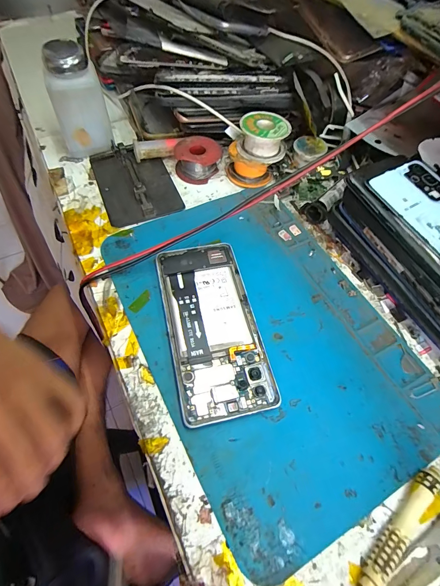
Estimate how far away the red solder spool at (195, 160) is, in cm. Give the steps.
Edges: (173, 156), (222, 156)
True span across the view ≈ 5.7 cm
Span in pixels = 222 − 173 = 49 px
Focal length ≈ 320 px
Distance from the camera = focal length × true span ÷ span in pixels = 320 × 5.7 ÷ 49 = 37.2 cm
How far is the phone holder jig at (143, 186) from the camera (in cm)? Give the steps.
Edges: (118, 144), (144, 222)
True span across the view ≈ 9.2 cm
Span in pixels = √((144 − 118)² + (222 − 144)²) = 82 px
Distance from the camera = focal length × true span ÷ span in pixels = 320 × 9.2 ÷ 82 = 35.9 cm
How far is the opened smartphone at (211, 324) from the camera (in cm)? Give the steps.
Edges: (191, 248), (233, 418)
True span across the view ≈ 14.8 cm
Span in pixels = √((233 − 191)² + (418 − 248)²) = 175 px
Distance from the camera = focal length × true span ÷ span in pixels = 320 × 14.8 ÷ 175 = 27.1 cm
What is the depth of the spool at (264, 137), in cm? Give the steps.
Edges: (239, 128), (291, 128)
True span across the view ≈ 5.7 cm
Span in pixels = 291 − 239 = 52 px
Distance from the camera = focal length × true span ÷ span in pixels = 320 × 5.7 ÷ 52 = 35.1 cm
